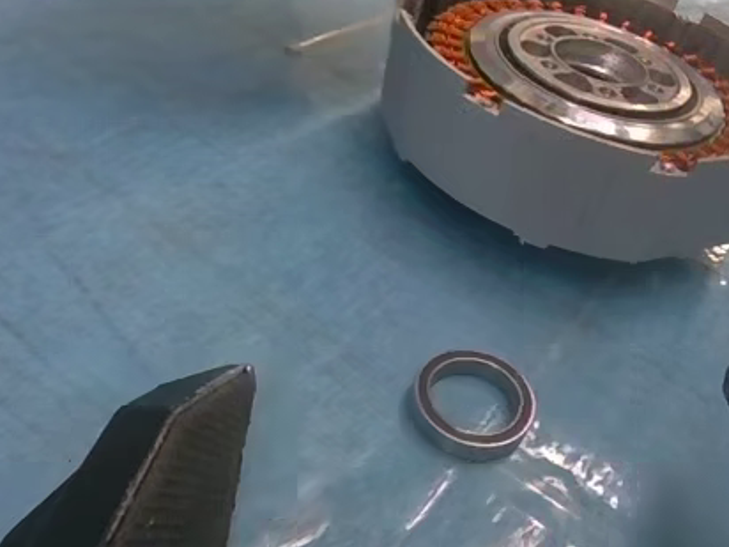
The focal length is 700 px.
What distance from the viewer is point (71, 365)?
113 millimetres

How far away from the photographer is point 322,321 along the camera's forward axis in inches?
4.99

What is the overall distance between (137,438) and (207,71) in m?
0.133

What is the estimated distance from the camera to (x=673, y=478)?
0.113 m

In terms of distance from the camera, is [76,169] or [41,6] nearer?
[76,169]

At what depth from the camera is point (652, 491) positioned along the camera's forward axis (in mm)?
111

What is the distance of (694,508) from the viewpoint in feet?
0.360

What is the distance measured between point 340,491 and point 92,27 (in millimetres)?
149

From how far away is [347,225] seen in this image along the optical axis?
0.148 m

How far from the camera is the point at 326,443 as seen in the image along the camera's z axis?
10.9cm

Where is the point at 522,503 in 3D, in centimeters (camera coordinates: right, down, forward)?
(2.5, 3.6, 10.6)

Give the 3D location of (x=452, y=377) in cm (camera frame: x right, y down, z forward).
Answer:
(1.6, 1.9, 12.2)

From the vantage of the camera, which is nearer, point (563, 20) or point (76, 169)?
point (76, 169)

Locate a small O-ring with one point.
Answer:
(475, 402)

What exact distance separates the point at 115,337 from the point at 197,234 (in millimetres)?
29

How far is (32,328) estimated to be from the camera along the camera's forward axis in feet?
0.386

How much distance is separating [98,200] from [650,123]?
0.366ft

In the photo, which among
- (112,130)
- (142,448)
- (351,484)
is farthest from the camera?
(112,130)
